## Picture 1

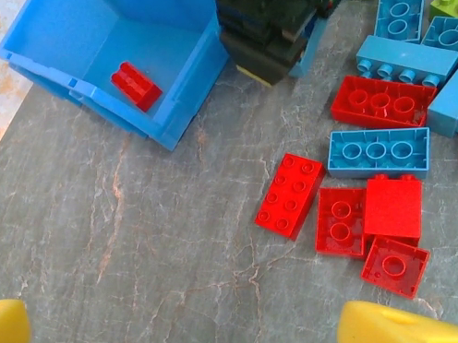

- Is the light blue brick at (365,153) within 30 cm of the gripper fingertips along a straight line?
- Yes.
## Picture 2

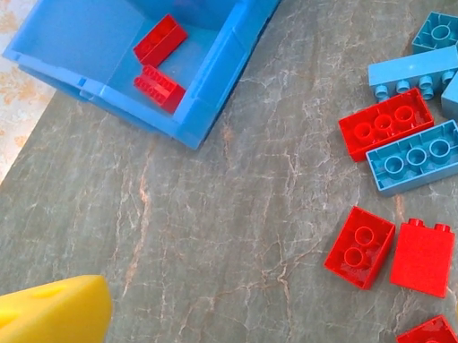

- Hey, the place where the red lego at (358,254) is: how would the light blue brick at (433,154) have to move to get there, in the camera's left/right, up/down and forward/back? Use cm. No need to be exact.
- Left: 5 cm, down: 7 cm, forward: 1 cm.
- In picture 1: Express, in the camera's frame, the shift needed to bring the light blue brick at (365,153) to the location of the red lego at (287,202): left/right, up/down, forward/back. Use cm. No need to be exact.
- Left: 6 cm, down: 4 cm, forward: 1 cm.
